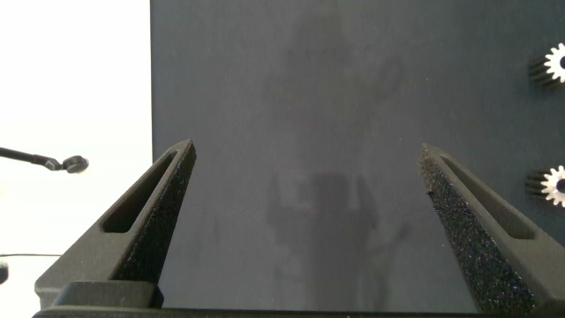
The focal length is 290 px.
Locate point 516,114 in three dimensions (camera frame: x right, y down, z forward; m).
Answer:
(0.264, -0.050, 0.320)

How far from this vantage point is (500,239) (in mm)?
76

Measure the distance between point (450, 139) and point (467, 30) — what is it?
5.05 inches

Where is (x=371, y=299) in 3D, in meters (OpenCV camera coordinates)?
(0.107, 0.170, 0.342)

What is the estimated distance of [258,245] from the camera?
36.6 centimetres

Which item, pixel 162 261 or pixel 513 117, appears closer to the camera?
pixel 162 261

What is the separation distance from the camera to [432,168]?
112 mm

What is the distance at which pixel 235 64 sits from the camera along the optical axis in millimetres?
374

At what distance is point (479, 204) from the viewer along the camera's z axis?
0.088m

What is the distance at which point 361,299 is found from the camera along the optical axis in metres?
0.344

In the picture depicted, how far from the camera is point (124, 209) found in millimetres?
84

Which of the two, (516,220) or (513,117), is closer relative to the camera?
(516,220)

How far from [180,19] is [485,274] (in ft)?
1.395

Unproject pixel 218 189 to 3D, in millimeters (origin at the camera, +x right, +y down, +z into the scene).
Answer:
(-84, 40, 376)

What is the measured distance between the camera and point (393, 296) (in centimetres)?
33.8

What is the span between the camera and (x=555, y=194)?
0.955ft

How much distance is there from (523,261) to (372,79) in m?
0.307

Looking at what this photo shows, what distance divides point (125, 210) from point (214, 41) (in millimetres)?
343

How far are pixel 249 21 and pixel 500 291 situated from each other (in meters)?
0.380

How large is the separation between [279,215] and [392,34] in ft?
0.857

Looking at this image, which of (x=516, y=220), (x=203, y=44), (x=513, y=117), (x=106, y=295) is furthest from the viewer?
(x=203, y=44)

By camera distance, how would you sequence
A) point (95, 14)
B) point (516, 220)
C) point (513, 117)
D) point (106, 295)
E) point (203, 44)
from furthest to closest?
1. point (95, 14)
2. point (203, 44)
3. point (513, 117)
4. point (516, 220)
5. point (106, 295)

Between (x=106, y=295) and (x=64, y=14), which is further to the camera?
(x=64, y=14)
